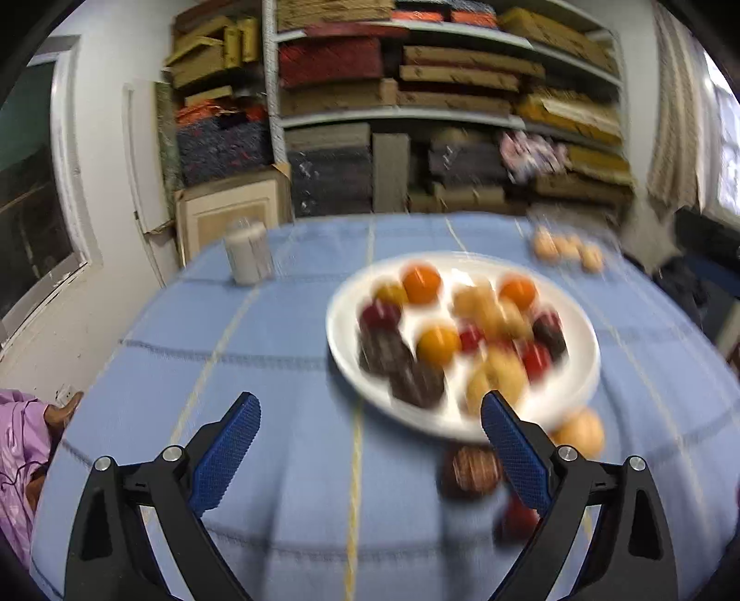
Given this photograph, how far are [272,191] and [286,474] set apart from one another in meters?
1.240

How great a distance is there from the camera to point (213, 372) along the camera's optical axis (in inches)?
9.74

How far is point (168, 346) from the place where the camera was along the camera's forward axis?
0.275 meters

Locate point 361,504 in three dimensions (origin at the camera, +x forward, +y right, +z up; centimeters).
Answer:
(15.0, -0.6, -11.9)

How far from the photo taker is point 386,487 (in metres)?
0.159

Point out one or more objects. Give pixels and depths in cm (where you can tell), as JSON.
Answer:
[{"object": "white plate", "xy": [342, 323], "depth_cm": 25.6}, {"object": "glass jar", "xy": [247, 252]}]

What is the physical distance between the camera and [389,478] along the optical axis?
165 mm

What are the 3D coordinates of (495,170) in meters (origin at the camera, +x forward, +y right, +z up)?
(1.137, 0.588, 0.687)

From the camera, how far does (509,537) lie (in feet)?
0.389

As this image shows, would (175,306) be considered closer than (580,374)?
No

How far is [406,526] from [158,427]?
220mm

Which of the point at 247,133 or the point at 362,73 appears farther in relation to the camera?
the point at 247,133

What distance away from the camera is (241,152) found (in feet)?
3.787

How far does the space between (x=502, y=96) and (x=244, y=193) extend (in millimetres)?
1300

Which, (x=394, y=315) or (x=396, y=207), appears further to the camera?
(x=396, y=207)

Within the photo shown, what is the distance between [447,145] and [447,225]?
838mm

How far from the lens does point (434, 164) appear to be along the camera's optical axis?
115.5 centimetres

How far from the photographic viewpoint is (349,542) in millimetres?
129
